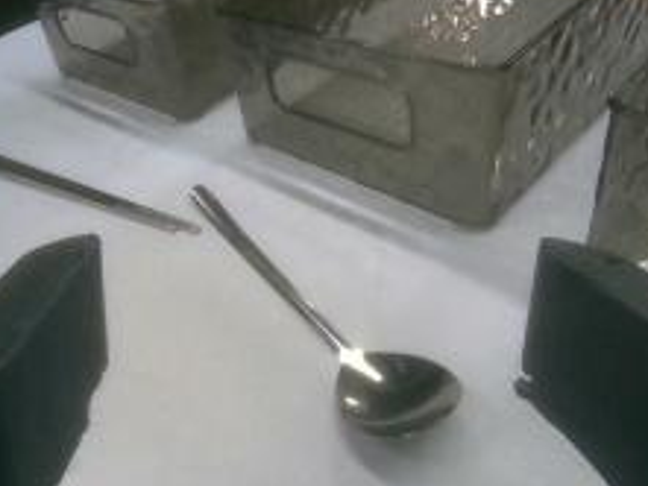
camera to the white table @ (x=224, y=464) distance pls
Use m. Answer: Somewhere near 0.208 m.
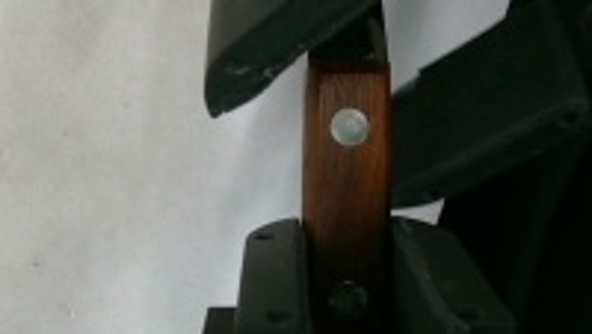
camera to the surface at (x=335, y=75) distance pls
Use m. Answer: Somewhere near 0.090 m.
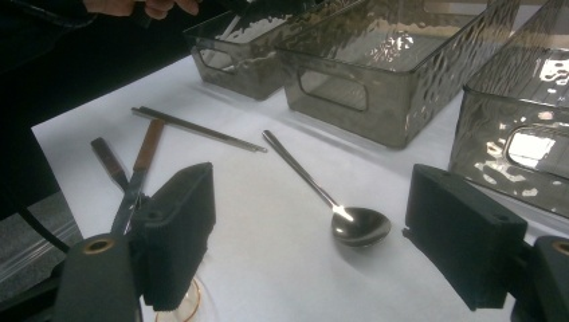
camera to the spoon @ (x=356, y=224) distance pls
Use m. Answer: Somewhere near 0.197 m.
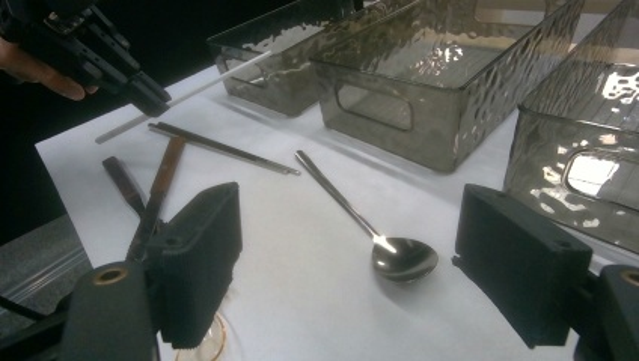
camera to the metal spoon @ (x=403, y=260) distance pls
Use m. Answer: Somewhere near 0.194 m.
